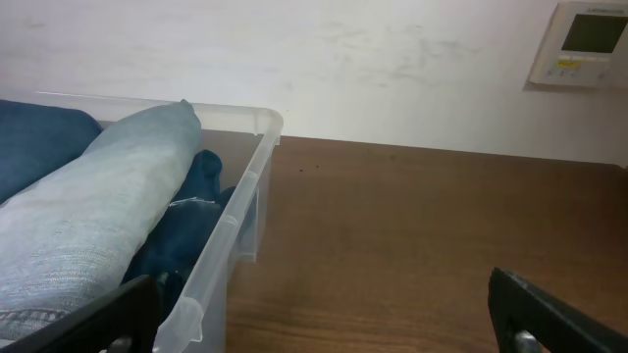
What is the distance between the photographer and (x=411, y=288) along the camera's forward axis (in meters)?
0.317

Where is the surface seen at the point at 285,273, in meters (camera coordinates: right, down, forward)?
(-0.027, 0.100, 0.326)

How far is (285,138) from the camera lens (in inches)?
24.61

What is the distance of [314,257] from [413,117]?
0.370m

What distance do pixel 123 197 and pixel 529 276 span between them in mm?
396

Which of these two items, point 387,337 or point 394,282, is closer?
point 387,337

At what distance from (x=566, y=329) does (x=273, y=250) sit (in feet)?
1.015

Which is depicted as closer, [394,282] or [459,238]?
[394,282]

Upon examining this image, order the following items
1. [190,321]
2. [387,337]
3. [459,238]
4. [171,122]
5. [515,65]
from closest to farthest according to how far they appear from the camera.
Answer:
[190,321] → [387,337] → [171,122] → [459,238] → [515,65]

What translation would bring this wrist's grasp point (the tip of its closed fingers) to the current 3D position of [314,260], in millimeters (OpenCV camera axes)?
(4, 57, 249)

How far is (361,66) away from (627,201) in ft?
1.558

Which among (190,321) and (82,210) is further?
(82,210)

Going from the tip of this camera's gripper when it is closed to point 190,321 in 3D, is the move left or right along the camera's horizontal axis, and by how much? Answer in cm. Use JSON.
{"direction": "left", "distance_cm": 4.7}

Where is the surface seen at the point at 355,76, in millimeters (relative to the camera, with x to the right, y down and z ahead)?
(80, -176, 570)

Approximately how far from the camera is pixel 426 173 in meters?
0.534

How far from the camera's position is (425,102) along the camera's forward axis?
581 mm

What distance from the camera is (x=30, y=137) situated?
0.292 meters

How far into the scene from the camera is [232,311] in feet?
0.921

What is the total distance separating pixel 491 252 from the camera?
0.372 meters

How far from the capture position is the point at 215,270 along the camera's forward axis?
0.149m

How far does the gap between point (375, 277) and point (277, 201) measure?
0.172 m

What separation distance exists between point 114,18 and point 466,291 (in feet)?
2.214

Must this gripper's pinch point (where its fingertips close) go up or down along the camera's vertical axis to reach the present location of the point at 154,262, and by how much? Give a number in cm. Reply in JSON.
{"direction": "down", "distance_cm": 2.8}

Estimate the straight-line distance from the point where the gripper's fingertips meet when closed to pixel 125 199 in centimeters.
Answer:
16.2

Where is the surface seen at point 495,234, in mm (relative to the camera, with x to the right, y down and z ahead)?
(234, 76, 402)

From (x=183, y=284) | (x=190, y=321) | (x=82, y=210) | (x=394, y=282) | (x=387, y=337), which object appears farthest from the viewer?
(x=394, y=282)

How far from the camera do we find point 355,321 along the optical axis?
0.281 metres
